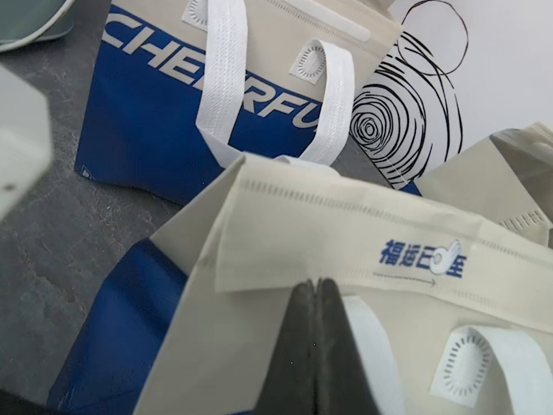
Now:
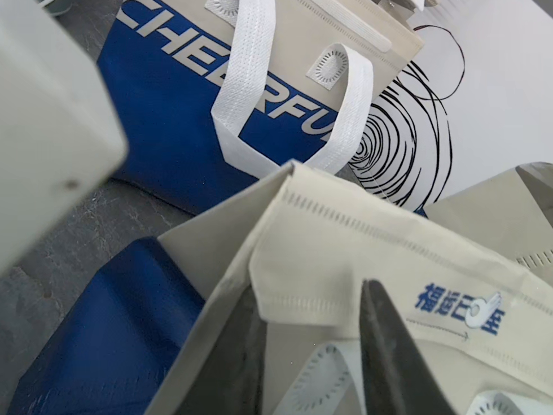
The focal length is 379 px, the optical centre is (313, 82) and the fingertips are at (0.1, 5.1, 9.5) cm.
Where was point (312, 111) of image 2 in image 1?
[301, 106]
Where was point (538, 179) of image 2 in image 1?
[513, 146]
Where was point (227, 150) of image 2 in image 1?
[218, 154]
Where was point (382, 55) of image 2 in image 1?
[362, 44]
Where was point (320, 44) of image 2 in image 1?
[298, 42]
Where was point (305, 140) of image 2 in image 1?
[296, 134]
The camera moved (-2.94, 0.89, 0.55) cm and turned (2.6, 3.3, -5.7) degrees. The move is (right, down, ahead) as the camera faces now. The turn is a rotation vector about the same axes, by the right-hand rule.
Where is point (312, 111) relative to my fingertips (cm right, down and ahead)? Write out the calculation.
Same point in image 1: (301, 106)
Lens distortion: small
Without the rotation = (301, 106) rotated by (-2.6, -3.3, 5.7) degrees = (276, 121)
Disparity in x = 276 - 312 = -36 px
Pixels from centre = 276 - 313 = -37 px
Depth = (focal length × move right - pixels from centre × move ahead) / disparity = (379 × (-2.94) - (-37) × 0.55) / (-36) = (-1114.26 - (-20.35)) / (-36) = -1093.91 / (-36) = 30.4 cm
Right of the camera ≈ 0.0 cm
Down from the camera ≈ 2.1 cm
Offset = (right, down, depth) - fingertips = (0.0, 2.1, 30.4) - (0.1, 5.1, 9.5) = (-0.1, -3.0, 20.9) cm
Between the fingers? no
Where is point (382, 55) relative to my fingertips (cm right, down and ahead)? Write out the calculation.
Same point in image 1: (362, 44)
Lens distortion: small
Without the rotation = (362, 44) rotated by (-2.6, -3.3, 5.7) degrees = (342, 65)
Disparity in x = 342 - 382 = -40 px
Pixels from centre = 342 - 313 = 29 px
Depth = (focal length × move right - pixels from centre × move ahead) / disparity = (379 × (-2.94) - 29 × 0.55) / (-40) = (-1114.26 - 15.95) / (-40) = -1130.21 / (-40) = 28.3 cm
Right of the camera = (x - centre x) × depth / focal length = (382 - 313) × 28.3 / 379 = 5.2 cm
Down from the camera = (y - centre y) × depth / focal length = (55 - 82) × 28.3 / 379 = -2.0 cm
Offset = (right, down, depth) - fingertips = (5.2, -2.0, 28.3) - (0.1, 5.1, 9.5) = (5.1, -7.1, 18.8) cm
Between the fingers? no
